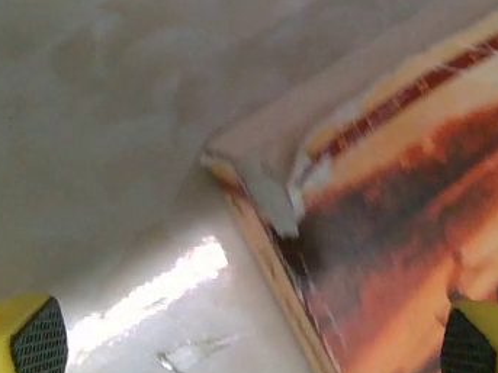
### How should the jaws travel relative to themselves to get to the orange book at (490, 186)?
5.2 centimeters right; 0.4 centimeters up; 3.7 centimeters forward

